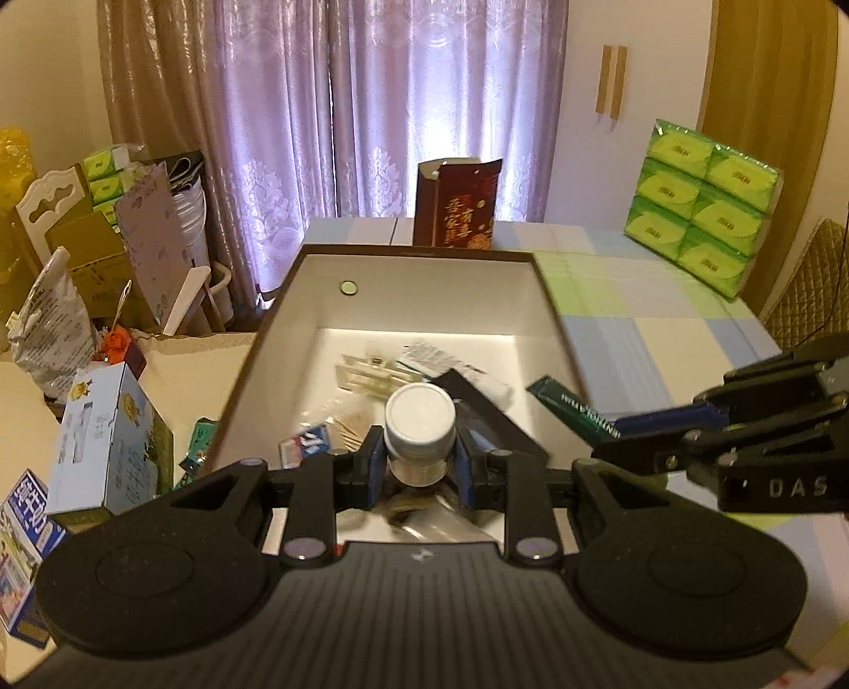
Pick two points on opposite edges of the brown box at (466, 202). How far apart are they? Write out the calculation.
Real size ~ 11.1 cm
Edge pixels: (416, 199), (494, 205)
Size in the image = sqrt((494 - 416)**2 + (205 - 199)**2) = 78 px
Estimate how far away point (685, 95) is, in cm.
57.4
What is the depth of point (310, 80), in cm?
115.4
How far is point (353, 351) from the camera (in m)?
0.447
